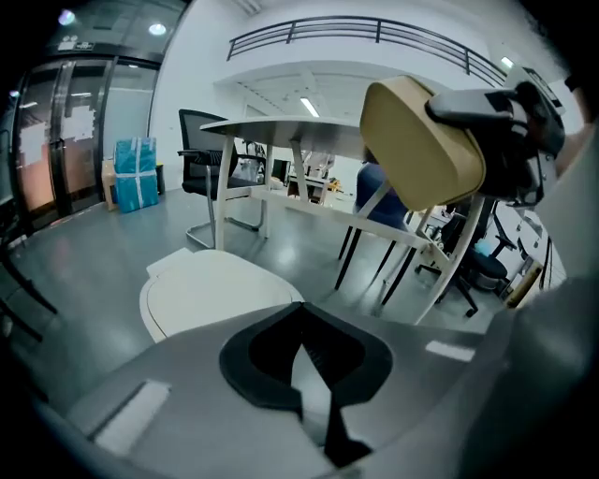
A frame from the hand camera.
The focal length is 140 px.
distance from camera to pixel (197, 152) = 0.56 meters
farther target (pixel (275, 152), pixel (205, 208)) = Pixel (275, 152)
depth reading for pixel (320, 243) = 1.25 meters
nearer the camera, pixel (179, 179) or pixel (370, 271) = Pixel (370, 271)
pixel (309, 188) depth estimate = 2.27 meters
